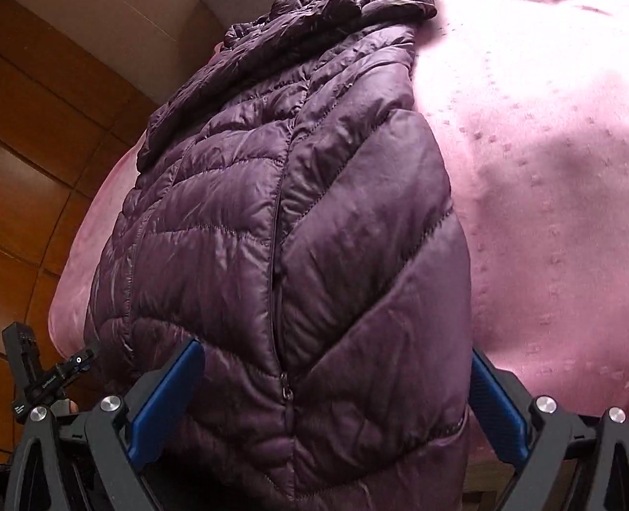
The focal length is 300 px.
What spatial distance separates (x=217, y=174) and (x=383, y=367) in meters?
0.17

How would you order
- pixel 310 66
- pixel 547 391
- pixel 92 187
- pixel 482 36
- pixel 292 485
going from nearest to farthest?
pixel 547 391 < pixel 292 485 < pixel 482 36 < pixel 310 66 < pixel 92 187

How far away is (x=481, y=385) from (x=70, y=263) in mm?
1060

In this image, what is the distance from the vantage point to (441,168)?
10.8 cm

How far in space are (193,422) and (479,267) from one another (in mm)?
171

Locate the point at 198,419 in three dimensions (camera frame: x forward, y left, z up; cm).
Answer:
(14.6, 6.8, -9.5)

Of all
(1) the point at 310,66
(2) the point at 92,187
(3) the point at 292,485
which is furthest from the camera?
(2) the point at 92,187

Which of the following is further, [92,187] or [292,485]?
[92,187]

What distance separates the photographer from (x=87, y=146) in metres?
1.11

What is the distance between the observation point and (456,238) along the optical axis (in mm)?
97

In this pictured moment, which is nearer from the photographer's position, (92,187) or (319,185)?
(319,185)

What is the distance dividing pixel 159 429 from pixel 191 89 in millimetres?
361

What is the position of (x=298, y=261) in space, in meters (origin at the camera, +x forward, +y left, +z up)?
(0.126, 0.007, -0.002)

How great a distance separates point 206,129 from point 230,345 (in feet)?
0.71

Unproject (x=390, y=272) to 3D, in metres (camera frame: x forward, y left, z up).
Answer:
(0.103, -0.027, -0.006)

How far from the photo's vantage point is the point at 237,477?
0.12 m

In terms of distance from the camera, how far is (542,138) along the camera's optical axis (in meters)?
0.09

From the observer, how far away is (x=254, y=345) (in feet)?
0.43

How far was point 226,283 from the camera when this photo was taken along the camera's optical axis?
15.0cm

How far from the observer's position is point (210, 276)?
0.522 feet

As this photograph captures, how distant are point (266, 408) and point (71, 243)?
137.0 cm

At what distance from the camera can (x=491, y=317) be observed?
90 mm
